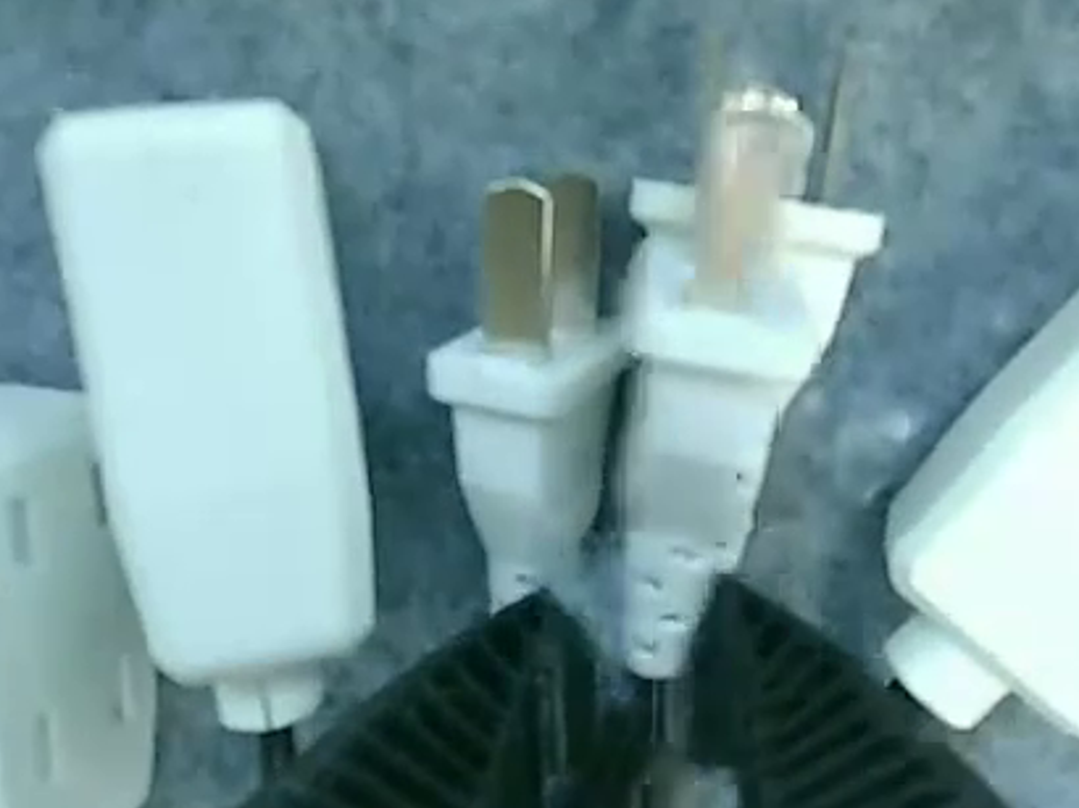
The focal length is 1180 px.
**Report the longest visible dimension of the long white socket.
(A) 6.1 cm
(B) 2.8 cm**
A

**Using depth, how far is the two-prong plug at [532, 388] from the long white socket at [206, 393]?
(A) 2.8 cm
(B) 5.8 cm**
A

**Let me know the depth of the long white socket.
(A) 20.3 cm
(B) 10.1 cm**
B

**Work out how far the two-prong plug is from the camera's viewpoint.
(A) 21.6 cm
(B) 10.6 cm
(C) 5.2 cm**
B

